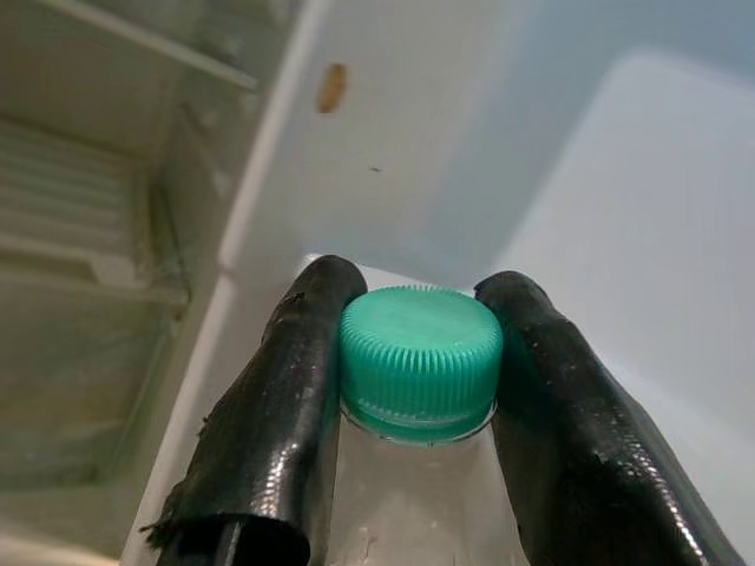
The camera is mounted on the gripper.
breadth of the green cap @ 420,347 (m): 0.026
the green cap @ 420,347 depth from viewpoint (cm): 7.3
